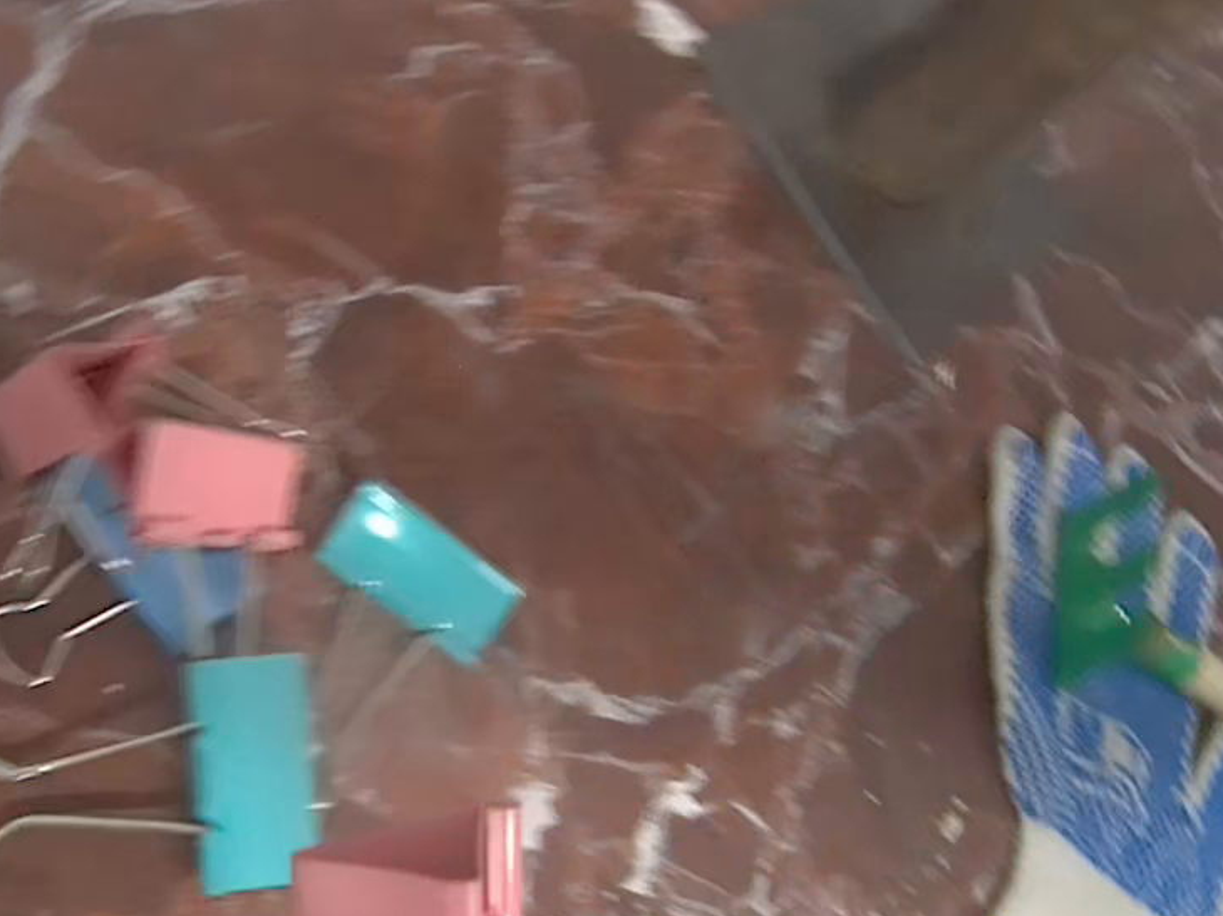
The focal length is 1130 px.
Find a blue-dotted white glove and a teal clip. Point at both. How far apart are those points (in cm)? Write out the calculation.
Blue-dotted white glove: at (1141, 787), depth ≈ 41.0 cm
Teal clip: at (248, 695), depth ≈ 26.2 cm
Gap in the image plane ≈ 29.6 cm
Depth gap = 41.0 - 26.2 = 14.8 cm
Straight-line distance = √(gap in the image plane² + depth gap²) = √(29.6² + 14.8²) = 33.1 cm
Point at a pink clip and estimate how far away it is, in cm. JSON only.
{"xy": [215, 479], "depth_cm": 27.2}
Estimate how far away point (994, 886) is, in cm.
37.4
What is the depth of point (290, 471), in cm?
29.5
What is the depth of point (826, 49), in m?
0.47
